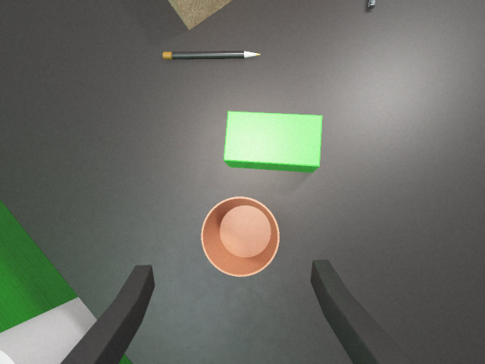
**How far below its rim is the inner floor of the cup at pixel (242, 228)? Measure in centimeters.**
around 4.5 centimetres

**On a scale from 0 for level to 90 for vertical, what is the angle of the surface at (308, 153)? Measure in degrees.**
around 0 degrees

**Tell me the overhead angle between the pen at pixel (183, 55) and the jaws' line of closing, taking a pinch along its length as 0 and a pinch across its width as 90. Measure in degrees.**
around 4 degrees

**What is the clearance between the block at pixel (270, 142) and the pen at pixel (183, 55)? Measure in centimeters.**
around 6.6 centimetres

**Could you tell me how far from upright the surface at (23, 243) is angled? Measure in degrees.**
around 0 degrees

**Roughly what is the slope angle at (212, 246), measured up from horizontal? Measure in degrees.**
around 84 degrees

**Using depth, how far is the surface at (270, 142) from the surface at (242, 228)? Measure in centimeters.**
around 8.2 centimetres

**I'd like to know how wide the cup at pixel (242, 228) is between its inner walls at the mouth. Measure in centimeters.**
around 5.6 centimetres

